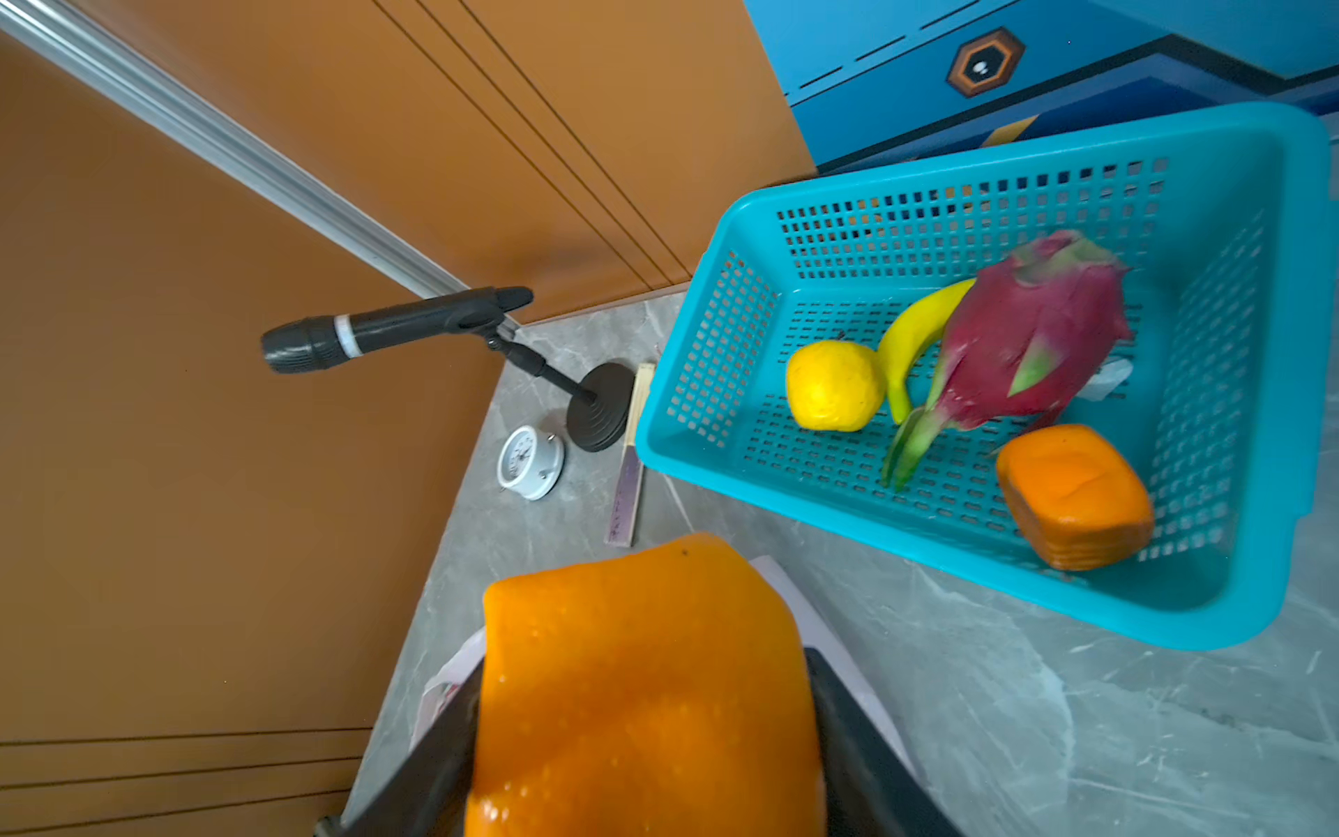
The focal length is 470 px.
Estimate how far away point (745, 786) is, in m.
0.068
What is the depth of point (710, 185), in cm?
49.8
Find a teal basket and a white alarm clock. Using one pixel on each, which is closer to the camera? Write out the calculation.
Teal basket: at (1197, 193), depth ≈ 26.7 cm
White alarm clock: at (532, 451), depth ≈ 59.2 cm
Depths: 26.7 < 59.2
Closer to the camera: teal basket
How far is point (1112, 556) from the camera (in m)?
0.257
